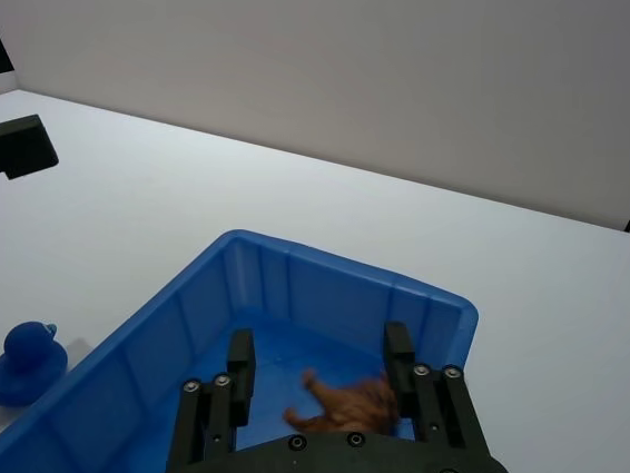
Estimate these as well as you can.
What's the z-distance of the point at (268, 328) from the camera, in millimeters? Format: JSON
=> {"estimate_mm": 328}
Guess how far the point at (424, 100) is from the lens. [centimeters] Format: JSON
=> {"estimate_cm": 45.8}
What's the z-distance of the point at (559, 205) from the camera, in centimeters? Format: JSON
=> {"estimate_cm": 45.5}
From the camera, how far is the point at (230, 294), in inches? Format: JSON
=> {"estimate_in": 12.8}
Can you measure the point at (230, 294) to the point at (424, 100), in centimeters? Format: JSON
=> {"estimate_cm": 28.9}
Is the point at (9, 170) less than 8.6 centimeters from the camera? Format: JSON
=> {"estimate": false}
